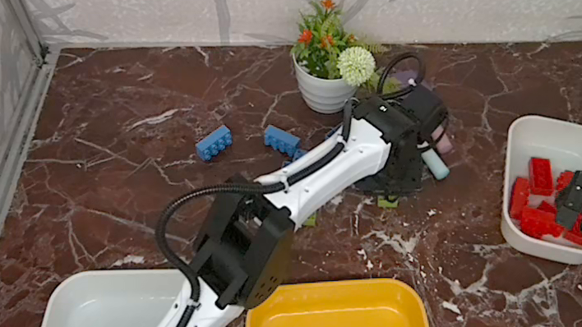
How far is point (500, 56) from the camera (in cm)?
121.8
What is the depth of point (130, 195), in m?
1.017
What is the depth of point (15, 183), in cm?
103.5
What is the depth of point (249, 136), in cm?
109.0
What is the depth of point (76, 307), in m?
0.876
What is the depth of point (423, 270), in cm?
93.0
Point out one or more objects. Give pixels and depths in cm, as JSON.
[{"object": "red lego cluster brick", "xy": [521, 186], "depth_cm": 103.5}, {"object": "red lego in tray", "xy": [540, 180], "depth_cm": 100.4}, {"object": "potted flower plant", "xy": [327, 57], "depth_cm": 102.0}]
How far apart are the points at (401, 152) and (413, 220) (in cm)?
27.2
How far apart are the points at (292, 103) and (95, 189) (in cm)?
38.1
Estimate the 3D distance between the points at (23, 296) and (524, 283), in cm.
75.6
